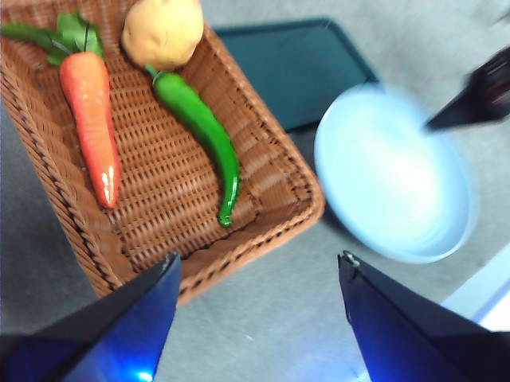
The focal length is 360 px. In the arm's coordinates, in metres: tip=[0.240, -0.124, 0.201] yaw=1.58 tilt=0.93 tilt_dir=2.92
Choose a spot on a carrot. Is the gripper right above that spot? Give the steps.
Carrot: at (94, 119)
Spot straight below the gripper: (191, 343)
Error right in the picture ≈ -0.102 m
Error up in the picture ≈ 0.160 m
Picture right, in the arm's axes = (cos(yaw), sin(yaw)) = (cos(1.58), sin(1.58)) = (-0.009, 1.000)
Picture up, in the arm's axes = (-sin(yaw), cos(yaw)) = (-1.000, -0.009)
Move = error right · picture right + error up · picture up = -0.102 · (-0.009, 1.000) + 0.160 · (-1.000, -0.009) = (-0.159, -0.103) m
New position = tip + move = (0.240, -0.124) + (-0.159, -0.103) = (0.081, -0.227) m
Distance to move = √((-0.159)² + (-0.103)²) = 0.189 m
Lined up (within 0.02 m)? 0.189 ≥ 0.02, so no
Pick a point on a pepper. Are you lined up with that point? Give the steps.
Pepper: at (200, 128)
Spot straight below the gripper: (191, 343)
Error right in the picture ≈ -0.014 m, ignoring height (the point only appears right of the landing spot because of the viewpoint)
Error up in the picture ≈ 0.179 m
Picture right, in the arm's axes = (cos(yaw), sin(yaw)) = (cos(1.58), sin(1.58)) = (-0.009, 1.000)
Picture up, in the arm's axes = (-sin(yaw), cos(yaw)) = (-1.000, -0.009)
Move = error right · picture right + error up · picture up = -0.014 · (-0.009, 1.000) + 0.179 · (-1.000, -0.009) = (-0.179, -0.016) m
New position = tip + move = (0.240, -0.124) + (-0.179, -0.016) = (0.061, -0.140) m
Distance to move = √((-0.179)² + (-0.016)²) = 0.180 m
Lined up (within 0.02 m)? 0.180 ≥ 0.02, so no
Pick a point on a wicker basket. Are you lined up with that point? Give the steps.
Wicker basket: at (263, 143)
Spot straight below the gripper: (191, 343)
Error right in the picture ≈ 0.044 m
Error up in the picture ≈ 0.167 m
Picture right, in the arm's axes = (cos(yaw), sin(yaw)) = (cos(1.58), sin(1.58)) = (-0.009, 1.000)
Picture up, in the arm's axes = (-sin(yaw), cos(yaw)) = (-1.000, -0.009)
Move = error right · picture right + error up · picture up = 0.044 · (-0.009, 1.000) + 0.167 · (-1.000, -0.009) = (-0.167, 0.042) m
New position = tip + move = (0.240, -0.124) + (-0.167, 0.042) = (0.073, -0.082) m
Distance to move = √((-0.167)² + 0.042²) = 0.172 m
Lined up (within 0.02 m)? 0.172 ≥ 0.02, so no
